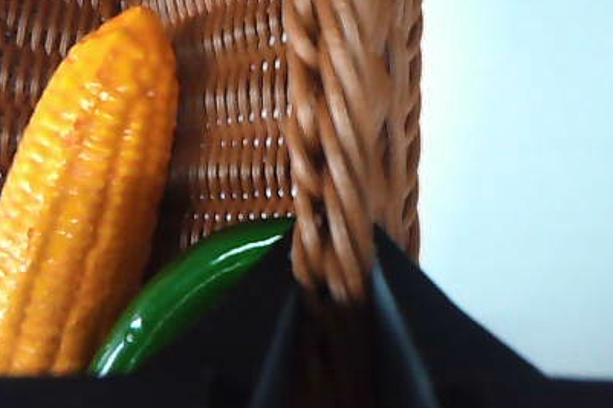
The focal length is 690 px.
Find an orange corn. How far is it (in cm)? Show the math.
Position in the image: (66, 246)
Endpoints: (8, 178), (151, 230)
Apparent size = √((151 − 8)² + (230 − 178)²) = 152 px
Actual size ≈ 4.5 cm
Distance = focal length × actual size / apparent size = 690 × 4.5 / 152 = 20.4 cm
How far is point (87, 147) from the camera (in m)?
0.202
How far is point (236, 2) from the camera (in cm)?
22.4
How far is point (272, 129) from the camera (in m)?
0.205
